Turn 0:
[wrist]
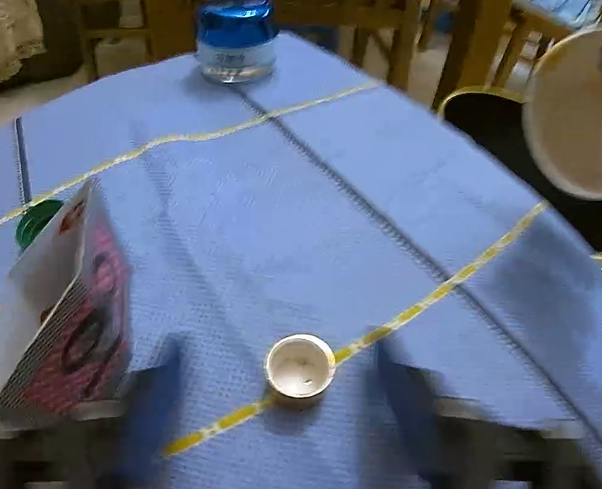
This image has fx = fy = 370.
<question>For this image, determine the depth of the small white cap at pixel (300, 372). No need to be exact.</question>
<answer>~125 millimetres</answer>
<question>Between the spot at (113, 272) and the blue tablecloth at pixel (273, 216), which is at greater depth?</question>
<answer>The blue tablecloth at pixel (273, 216)</answer>
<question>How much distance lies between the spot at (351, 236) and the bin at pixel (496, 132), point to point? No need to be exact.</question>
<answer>~346 millimetres</answer>
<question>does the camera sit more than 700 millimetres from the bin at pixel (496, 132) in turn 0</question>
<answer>No</answer>
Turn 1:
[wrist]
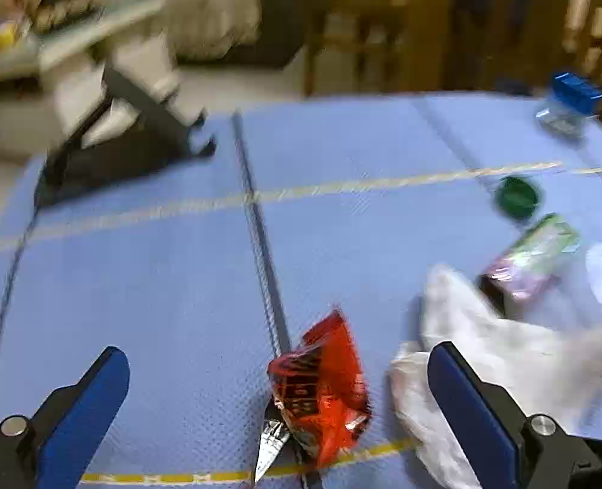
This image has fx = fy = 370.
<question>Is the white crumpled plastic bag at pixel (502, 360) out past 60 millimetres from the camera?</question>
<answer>Yes</answer>
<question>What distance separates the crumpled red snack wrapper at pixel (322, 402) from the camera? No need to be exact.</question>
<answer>~116 millimetres</answer>
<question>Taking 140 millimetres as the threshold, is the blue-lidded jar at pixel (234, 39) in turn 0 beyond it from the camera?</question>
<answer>Yes</answer>
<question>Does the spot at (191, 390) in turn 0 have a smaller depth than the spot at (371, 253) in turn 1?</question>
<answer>Yes</answer>
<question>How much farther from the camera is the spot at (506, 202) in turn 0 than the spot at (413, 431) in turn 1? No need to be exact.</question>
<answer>77 millimetres</answer>
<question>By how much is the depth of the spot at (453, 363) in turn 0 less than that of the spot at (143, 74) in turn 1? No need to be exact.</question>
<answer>1025 millimetres</answer>
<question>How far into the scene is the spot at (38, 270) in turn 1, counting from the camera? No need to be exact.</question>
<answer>~191 millimetres</answer>
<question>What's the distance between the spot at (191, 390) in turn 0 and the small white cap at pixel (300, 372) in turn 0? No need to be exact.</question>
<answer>~40 millimetres</answer>
